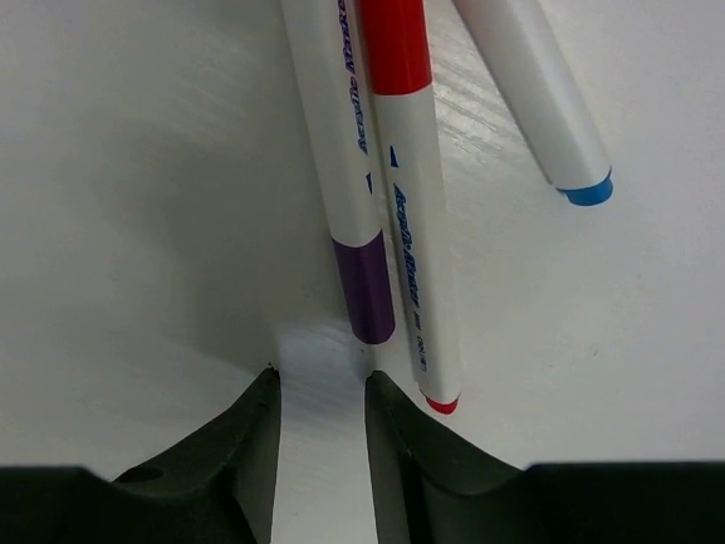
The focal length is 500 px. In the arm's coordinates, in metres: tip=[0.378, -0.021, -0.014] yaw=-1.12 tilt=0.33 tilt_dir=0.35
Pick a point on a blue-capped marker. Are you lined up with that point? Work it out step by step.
Blue-capped marker: pixel (512, 32)
Where the gripper would land: (322, 377)
Gap right in the image ≈ 0.040 m
Gap up in the image ≈ 0.092 m
Image right, in the arm's axes = (cos(yaw), sin(yaw)) = (cos(-1.12), sin(-1.12)) = (0.436, -0.900)
Image up, in the arm's axes = (-sin(yaw), cos(yaw)) = (0.900, 0.436)
Move = gap right · image right + gap up · image up = 0.040 · (0.436, -0.900) + 0.092 · (0.900, 0.436) = (0.100, 0.004) m
Target = tip + move = (0.378, -0.021) + (0.100, 0.004) = (0.478, -0.017) m
Length of the move = √(0.100² + 0.004²) = 0.100 m
Lined up (within 0.02 m)? 0.100 ≥ 0.02, so no
